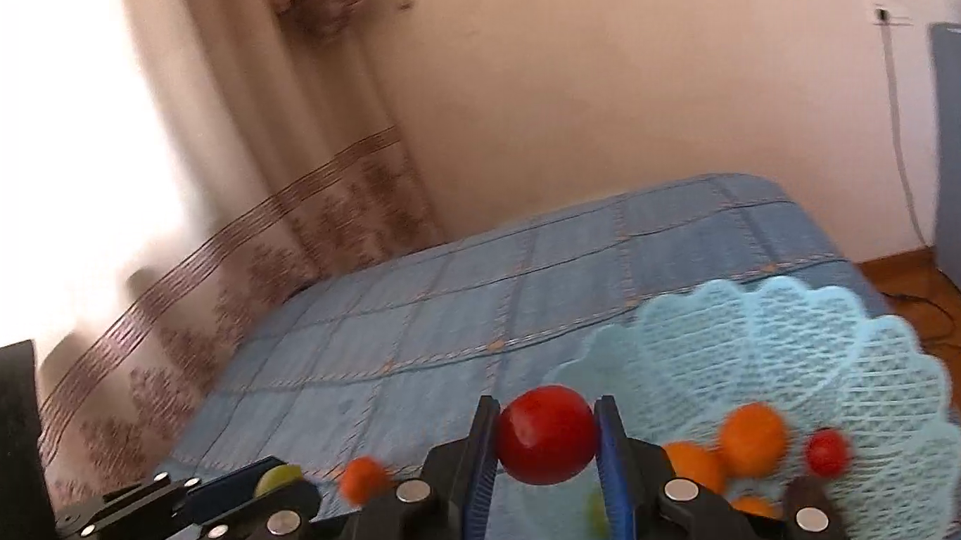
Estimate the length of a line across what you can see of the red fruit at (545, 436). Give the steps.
Real span ≈ 2.6 cm
Opposite edges: (524, 393), (567, 479)
Span in the image = √((567 - 524)² + (479 - 393)²) = 96 px
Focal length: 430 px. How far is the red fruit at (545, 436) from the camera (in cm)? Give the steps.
Distance = focal length × real span / span in the image = 430 × 2.6 / 96 = 11.6 cm
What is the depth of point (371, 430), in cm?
35.2
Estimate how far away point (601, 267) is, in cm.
43.7
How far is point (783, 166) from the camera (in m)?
1.09
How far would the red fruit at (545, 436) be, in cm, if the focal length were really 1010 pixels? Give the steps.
Distance = focal length × real span / span in the image = 1010 × 2.6 / 96 = 27.4 cm
